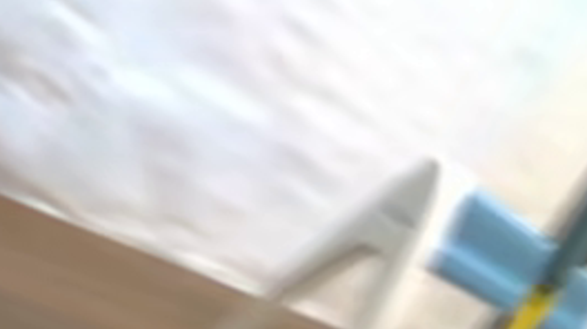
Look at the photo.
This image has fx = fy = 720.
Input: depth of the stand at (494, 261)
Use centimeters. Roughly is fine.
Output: 57 centimeters
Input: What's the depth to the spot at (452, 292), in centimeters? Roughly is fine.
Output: 112 centimeters
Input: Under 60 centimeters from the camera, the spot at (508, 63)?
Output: No
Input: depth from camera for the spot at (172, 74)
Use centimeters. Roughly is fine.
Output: 70 centimeters
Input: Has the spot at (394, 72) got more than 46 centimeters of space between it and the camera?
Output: Yes
